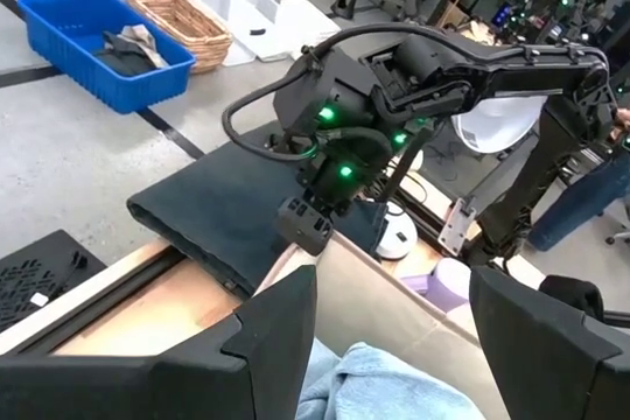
Relative to the gripper's current aim, how far over and up or down is the pale blue-grey garment at (362, 385), in cm? left: 0.7 and down: 14.0
Along the approach axis only, how far from the fingertips to the pale blue-grey garment at (362, 385), in cm? Just the number. 10.2
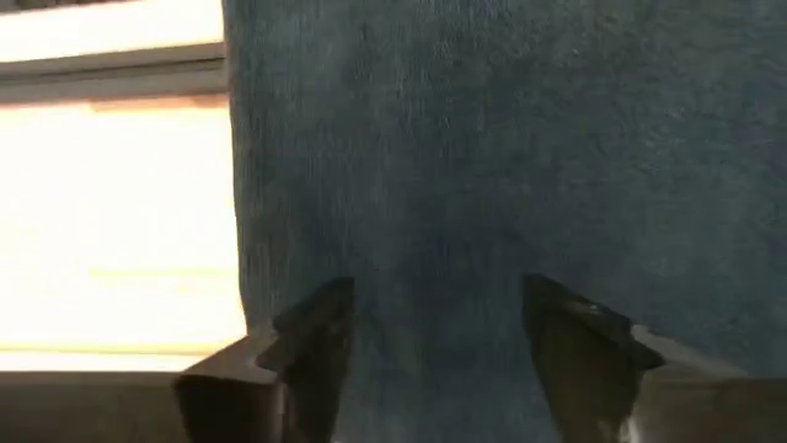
Relative to the gripper's current aim, how far over and up or down is the pale blue-grey garment at (485, 140), in cm? right: 1.6 and up: 3.6
Along the approach axis only, how far from the fingertips to the pale blue-grey garment at (485, 140), in cm? Just the number. 2.7
